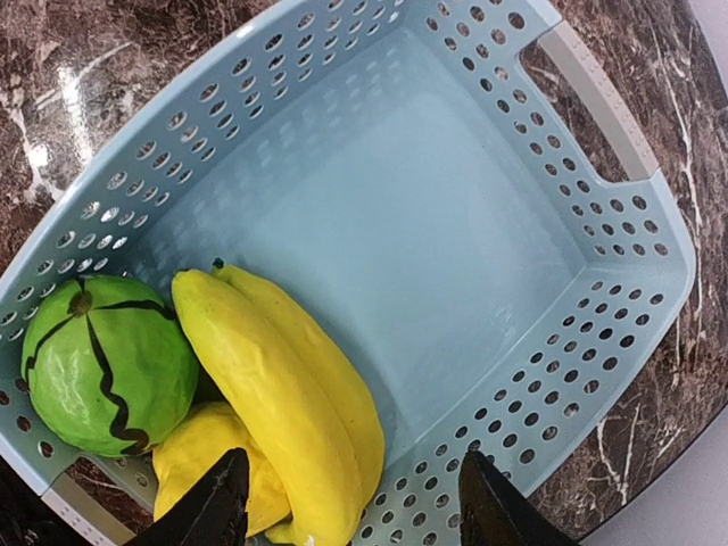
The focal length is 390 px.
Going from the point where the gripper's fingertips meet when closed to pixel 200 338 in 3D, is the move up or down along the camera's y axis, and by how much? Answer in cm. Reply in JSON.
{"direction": "up", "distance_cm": 2.7}

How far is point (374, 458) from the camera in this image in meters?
0.176

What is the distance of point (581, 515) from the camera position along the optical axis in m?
0.258

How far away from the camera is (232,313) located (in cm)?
14.4

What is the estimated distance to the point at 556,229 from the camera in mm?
218

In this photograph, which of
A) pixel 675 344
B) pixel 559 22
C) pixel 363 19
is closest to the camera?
pixel 559 22

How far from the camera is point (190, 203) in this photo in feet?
0.608

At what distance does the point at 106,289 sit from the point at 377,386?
145 mm

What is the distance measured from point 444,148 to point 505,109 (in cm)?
4.2

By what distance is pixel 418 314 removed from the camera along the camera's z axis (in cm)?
20.9

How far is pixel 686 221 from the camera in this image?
0.248 meters

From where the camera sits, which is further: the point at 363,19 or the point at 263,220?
the point at 263,220

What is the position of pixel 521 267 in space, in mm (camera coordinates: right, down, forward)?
(100, -3, 217)

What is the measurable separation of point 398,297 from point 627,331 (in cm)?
12.3

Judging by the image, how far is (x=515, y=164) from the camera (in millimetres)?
210

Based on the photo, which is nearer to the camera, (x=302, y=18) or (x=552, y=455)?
(x=302, y=18)

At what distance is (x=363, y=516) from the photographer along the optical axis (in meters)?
0.191

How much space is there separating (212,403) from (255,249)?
3.13 inches

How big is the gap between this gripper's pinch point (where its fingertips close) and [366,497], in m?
0.106

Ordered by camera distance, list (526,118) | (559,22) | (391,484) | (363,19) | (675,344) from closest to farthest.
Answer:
(559,22)
(363,19)
(526,118)
(391,484)
(675,344)

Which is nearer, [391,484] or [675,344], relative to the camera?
[391,484]

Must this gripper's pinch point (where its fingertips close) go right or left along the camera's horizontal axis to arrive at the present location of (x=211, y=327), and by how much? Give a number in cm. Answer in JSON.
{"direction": "left", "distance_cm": 5.4}

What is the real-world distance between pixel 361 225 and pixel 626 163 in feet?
0.446

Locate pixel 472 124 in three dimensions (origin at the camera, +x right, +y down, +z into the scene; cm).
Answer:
(6.8, -8.6, 20.6)

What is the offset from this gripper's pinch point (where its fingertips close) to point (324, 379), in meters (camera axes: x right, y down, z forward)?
(-0.013, -0.006, 0.072)

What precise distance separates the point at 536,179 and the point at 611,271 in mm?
73

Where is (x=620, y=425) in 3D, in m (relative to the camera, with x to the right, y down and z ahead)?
(0.220, 0.126, 0.253)
